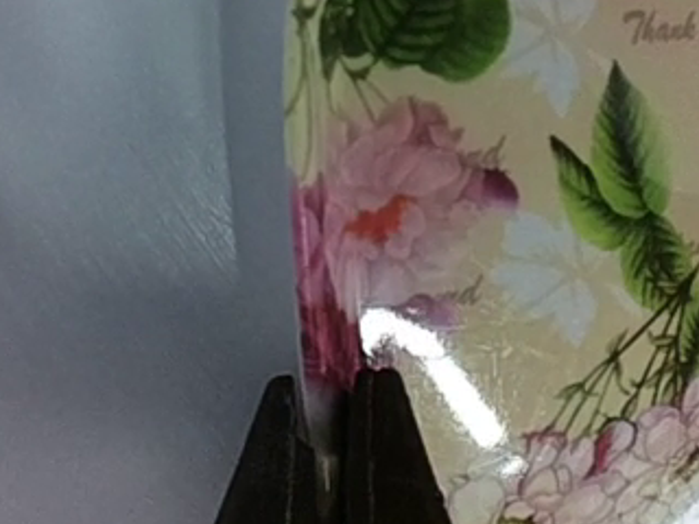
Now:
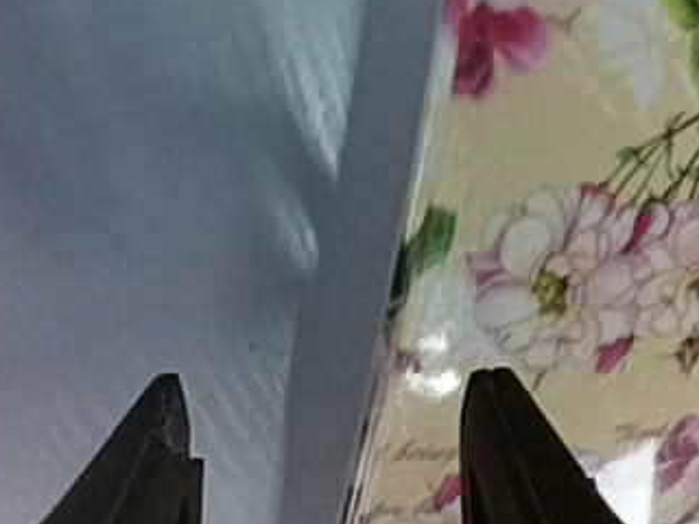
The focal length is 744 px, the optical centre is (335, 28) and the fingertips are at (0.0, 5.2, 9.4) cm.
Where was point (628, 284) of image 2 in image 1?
[601, 501]
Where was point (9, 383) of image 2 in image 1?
out of view
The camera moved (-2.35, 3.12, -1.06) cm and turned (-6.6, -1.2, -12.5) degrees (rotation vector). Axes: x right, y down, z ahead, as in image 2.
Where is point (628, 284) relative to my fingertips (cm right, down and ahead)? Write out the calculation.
Same point in image 1: (601, 501)
Lens distortion: too large to triangulate
Estimated depth ≈ 12.7 cm
Right of the camera ≈ 5.5 cm
Down from the camera ≈ 4.8 cm
Offset = (right, down, depth) - fingertips = (5.5, 4.8, 12.7) - (0.0, 5.2, 9.4) = (5.5, -0.4, 3.3) cm
Would closing now pinch that exact spot? no
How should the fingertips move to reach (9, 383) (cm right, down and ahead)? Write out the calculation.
Same point in image 1: out of view, so can't triangulate
Estimated depth ≈ 10.4 cm
Right of the camera ≈ -5.3 cm
Down from the camera ≈ 5.8 cm
Offset = (right, down, depth) - fingertips = (-5.3, 5.8, 10.4) - (0.0, 5.2, 9.4) = (-5.3, 0.6, 1.0) cm
Would closing now pinch that exact spot? no
